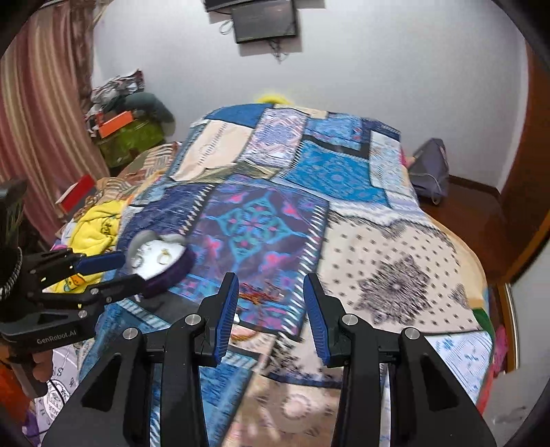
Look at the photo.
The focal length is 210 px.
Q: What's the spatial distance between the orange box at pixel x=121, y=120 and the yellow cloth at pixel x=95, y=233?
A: about 120.7 cm
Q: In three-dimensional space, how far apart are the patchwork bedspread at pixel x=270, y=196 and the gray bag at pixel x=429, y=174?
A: about 124.0 cm
